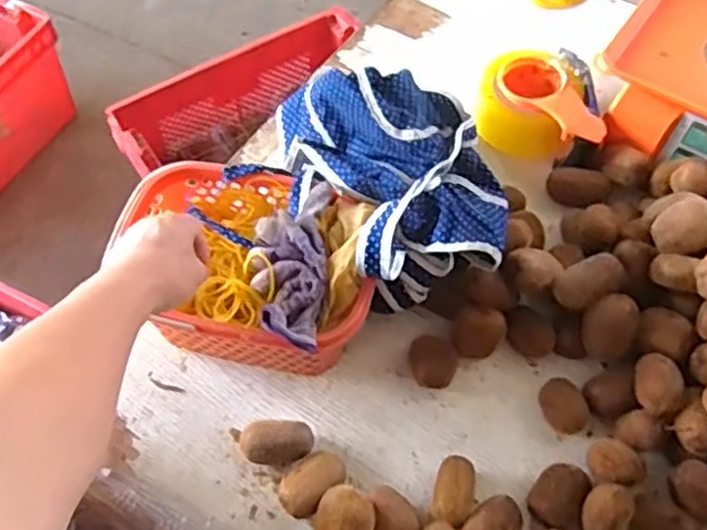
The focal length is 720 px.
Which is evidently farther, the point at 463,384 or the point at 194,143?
the point at 194,143

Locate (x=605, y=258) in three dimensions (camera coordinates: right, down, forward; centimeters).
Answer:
(23.8, -0.6, 69.3)

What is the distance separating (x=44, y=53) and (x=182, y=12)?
1.842 feet

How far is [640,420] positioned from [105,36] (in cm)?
197.6

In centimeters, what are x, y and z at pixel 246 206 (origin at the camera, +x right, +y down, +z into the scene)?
(-11.0, -6.0, 73.5)

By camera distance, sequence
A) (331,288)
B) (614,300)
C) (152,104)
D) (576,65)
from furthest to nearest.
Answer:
(152,104) > (576,65) > (614,300) > (331,288)

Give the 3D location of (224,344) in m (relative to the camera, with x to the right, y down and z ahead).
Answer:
(-0.124, 0.077, 0.684)

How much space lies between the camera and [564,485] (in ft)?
2.089

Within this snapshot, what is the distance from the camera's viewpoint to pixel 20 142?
177.6cm

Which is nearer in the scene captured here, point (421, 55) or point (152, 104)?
point (421, 55)

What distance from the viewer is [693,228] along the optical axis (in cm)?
68.6

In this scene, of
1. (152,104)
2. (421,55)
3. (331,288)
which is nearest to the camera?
(331,288)

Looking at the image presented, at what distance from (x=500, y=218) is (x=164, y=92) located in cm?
106.8

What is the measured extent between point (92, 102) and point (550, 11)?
141.1 centimetres

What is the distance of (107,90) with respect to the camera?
6.673 feet

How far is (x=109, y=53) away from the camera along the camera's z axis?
210.4 centimetres

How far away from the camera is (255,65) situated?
65.39 inches

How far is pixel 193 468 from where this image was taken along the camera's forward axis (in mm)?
674

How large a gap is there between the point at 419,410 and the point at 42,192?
55.18 inches

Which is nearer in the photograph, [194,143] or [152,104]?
[152,104]

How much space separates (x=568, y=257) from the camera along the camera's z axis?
763 mm

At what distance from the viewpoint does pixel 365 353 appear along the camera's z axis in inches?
29.27

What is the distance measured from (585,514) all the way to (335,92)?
45.7cm
